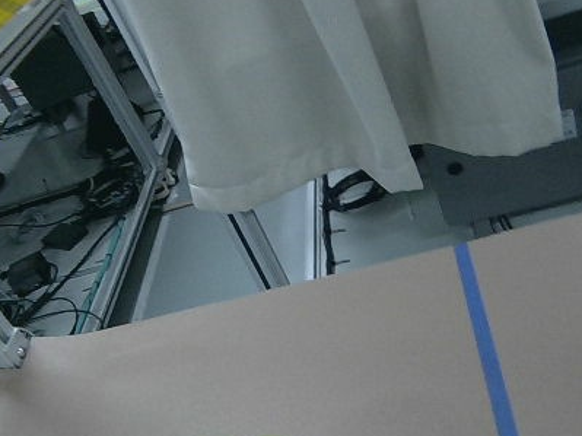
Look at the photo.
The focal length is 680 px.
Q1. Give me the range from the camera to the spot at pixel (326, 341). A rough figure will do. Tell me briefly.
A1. 48 cm, roughly.

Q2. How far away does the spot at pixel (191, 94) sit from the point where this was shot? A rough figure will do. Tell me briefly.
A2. 107 cm or so.

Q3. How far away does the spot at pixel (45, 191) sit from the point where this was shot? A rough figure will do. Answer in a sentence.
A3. Its depth is about 272 cm.

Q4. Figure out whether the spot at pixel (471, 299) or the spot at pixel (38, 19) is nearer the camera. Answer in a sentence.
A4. It's the spot at pixel (471, 299).

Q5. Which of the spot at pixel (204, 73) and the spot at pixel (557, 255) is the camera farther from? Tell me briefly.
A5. The spot at pixel (204, 73), I'd say.

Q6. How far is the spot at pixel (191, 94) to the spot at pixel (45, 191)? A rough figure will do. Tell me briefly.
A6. Estimated: 186 cm.

